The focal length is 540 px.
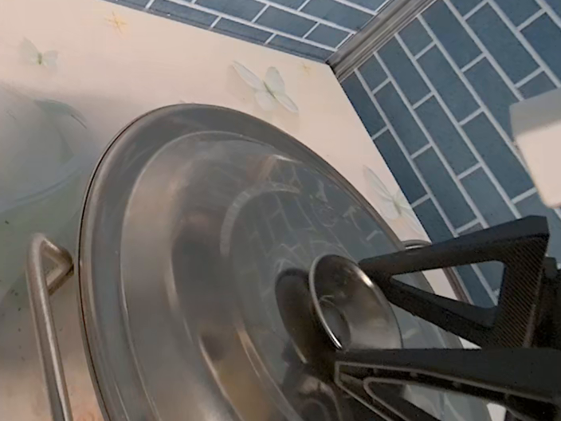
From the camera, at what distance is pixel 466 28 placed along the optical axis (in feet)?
2.97

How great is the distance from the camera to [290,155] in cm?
33.8

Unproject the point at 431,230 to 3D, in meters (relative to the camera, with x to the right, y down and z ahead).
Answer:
(0.207, 0.025, 0.952)

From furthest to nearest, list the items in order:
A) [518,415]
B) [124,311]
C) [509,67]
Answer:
[509,67] > [518,415] > [124,311]

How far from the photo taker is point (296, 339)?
0.842ft

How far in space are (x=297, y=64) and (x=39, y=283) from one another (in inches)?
28.40

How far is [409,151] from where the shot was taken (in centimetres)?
96.3

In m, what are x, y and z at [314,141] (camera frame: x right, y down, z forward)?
(0.038, -0.090, 0.801)

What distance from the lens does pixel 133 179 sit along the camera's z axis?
0.804 ft

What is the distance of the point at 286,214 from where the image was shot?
295 millimetres

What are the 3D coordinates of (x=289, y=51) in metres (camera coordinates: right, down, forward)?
(0.009, -0.247, 0.934)

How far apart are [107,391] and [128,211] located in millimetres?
74

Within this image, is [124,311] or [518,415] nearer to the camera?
[124,311]

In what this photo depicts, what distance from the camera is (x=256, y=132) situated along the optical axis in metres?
0.33

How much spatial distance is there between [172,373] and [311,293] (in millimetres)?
85

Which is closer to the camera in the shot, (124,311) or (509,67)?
(124,311)

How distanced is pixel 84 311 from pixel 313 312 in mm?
109

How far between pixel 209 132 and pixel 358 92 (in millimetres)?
737

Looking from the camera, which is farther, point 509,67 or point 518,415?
point 509,67

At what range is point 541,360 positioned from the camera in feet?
0.80

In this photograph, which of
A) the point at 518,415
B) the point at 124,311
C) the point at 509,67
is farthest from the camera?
the point at 509,67

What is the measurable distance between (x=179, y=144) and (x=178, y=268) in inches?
2.80

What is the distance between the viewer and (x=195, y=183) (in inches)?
10.39
